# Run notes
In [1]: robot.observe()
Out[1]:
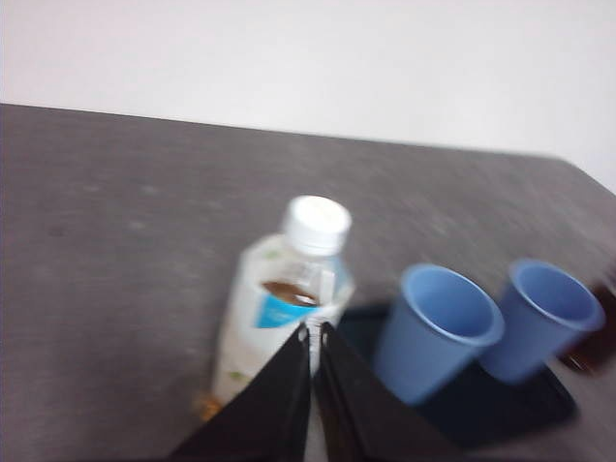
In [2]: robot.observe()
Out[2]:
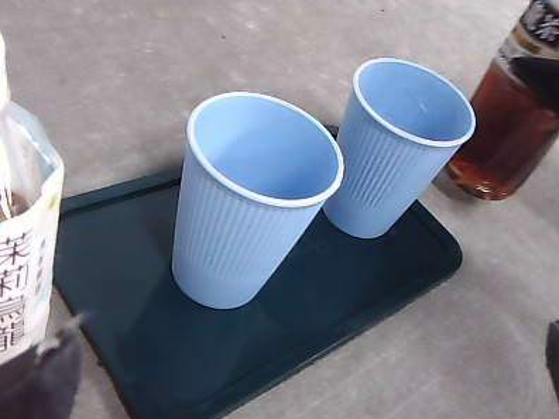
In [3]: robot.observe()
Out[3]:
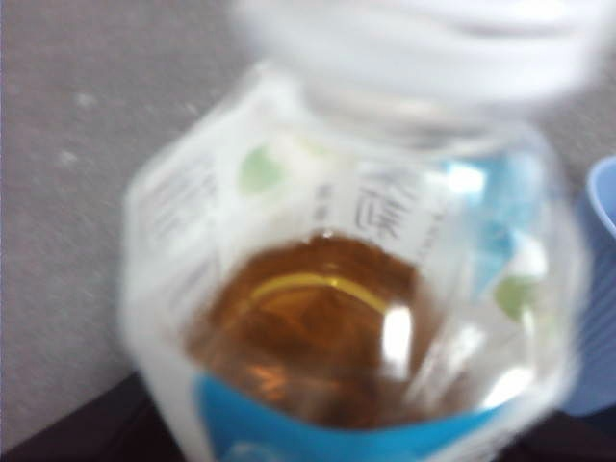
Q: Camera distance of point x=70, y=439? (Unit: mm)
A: ~72mm.
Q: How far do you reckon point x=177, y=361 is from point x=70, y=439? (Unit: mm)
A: ~34mm.
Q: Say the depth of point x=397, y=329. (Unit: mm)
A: ~200mm.
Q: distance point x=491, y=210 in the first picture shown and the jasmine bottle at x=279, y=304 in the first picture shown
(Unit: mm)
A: ~629mm.
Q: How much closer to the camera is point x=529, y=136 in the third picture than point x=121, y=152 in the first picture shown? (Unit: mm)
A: 199mm.
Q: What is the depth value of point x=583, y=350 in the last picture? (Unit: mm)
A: ~185mm.
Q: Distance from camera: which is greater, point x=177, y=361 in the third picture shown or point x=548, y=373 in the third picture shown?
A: Point x=548, y=373 in the third picture shown.
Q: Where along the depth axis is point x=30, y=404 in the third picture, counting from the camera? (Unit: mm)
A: ~197mm.
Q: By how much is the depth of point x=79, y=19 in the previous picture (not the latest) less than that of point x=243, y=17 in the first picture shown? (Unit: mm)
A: 94mm.
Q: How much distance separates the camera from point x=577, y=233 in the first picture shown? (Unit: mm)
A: ~766mm.
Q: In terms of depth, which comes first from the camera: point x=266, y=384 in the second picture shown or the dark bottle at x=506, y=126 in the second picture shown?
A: Point x=266, y=384 in the second picture shown.
